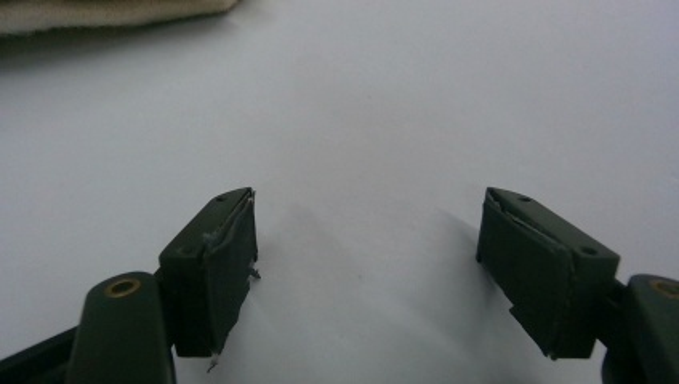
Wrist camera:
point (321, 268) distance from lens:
4 inches
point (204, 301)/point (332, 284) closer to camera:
point (204, 301)
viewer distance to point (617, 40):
6 inches
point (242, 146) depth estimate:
5 inches
